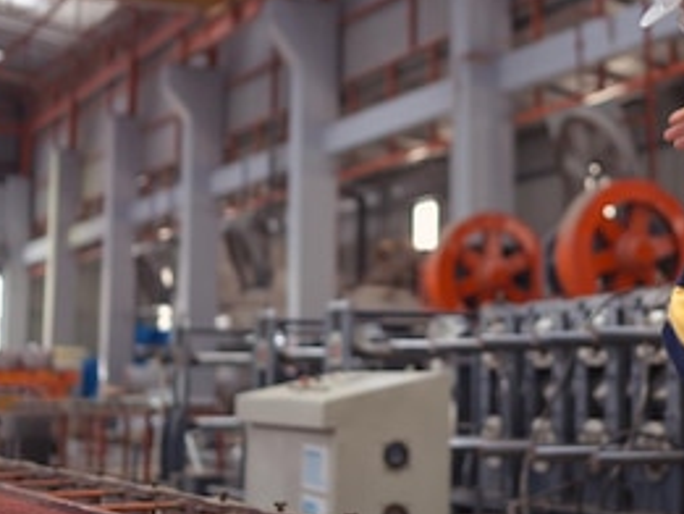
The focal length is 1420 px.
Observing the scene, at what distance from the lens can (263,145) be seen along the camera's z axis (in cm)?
1997

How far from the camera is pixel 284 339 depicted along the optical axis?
11.3 m

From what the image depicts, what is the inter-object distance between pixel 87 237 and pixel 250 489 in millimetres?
17886

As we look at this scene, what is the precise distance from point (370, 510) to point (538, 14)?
7.68 meters

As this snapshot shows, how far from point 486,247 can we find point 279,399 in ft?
13.0

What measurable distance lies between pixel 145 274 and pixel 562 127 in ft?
43.8

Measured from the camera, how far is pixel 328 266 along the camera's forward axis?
16232mm

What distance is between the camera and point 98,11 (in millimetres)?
23830

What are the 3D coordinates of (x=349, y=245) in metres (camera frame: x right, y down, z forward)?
(0.13, -0.18, 21.36)

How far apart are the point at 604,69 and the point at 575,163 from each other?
102 cm

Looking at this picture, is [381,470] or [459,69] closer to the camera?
[381,470]

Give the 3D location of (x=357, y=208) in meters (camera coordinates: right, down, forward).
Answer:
(0.23, -0.70, 20.64)

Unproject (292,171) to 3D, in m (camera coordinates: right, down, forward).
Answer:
(-0.57, -0.99, 16.65)

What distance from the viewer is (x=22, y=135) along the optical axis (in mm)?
30224

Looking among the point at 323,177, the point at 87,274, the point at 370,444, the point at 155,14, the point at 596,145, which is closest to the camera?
the point at 370,444

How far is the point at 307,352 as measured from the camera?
10.3 meters

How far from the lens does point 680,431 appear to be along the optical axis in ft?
23.1

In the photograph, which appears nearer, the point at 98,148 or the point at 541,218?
the point at 541,218

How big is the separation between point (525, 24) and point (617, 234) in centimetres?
559

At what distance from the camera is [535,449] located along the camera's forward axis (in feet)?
24.2

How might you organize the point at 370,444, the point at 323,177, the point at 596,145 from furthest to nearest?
the point at 323,177
the point at 596,145
the point at 370,444

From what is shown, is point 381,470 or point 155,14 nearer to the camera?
point 381,470

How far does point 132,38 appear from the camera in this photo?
78.9 feet
